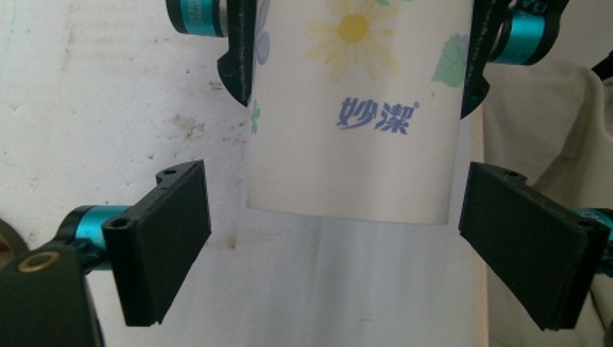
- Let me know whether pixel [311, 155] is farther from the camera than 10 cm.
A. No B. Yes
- A
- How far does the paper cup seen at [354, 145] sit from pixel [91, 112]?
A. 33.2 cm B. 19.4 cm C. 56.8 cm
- B
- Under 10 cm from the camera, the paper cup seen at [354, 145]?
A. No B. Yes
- B
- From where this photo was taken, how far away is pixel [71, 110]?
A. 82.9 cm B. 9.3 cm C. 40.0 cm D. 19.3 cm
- D
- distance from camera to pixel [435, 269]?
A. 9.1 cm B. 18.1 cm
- B
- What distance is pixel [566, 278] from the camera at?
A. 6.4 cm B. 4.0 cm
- A
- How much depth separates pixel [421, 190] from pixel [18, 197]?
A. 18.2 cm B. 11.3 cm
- B
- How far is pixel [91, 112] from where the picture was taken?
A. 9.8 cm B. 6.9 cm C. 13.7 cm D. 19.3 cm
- D
